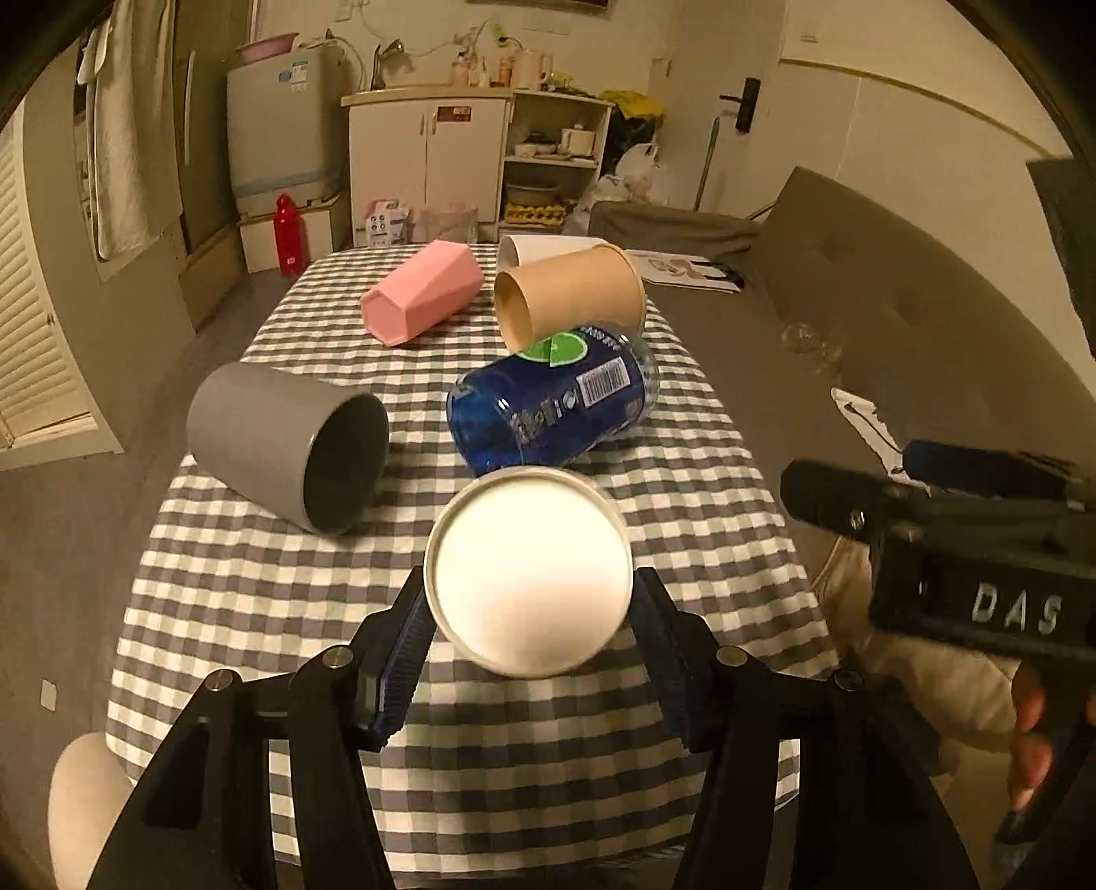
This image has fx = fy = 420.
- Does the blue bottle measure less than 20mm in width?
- nope
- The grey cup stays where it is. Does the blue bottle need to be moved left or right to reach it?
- left
